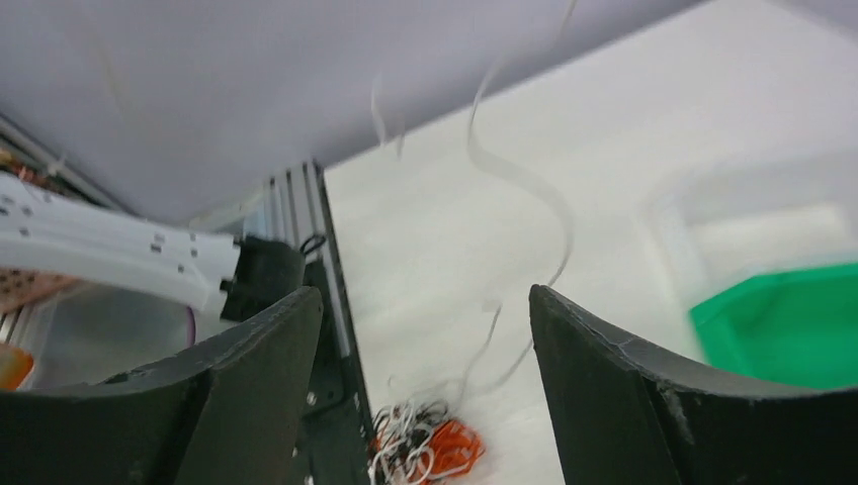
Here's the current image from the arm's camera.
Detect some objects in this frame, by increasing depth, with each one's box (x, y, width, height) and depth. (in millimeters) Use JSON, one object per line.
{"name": "white string bundle", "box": [369, 0, 208, 485], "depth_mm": 371}
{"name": "green plastic bin", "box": [690, 264, 168, 125], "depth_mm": 372}
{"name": "white plastic bin", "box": [651, 152, 207, 156], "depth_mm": 445}

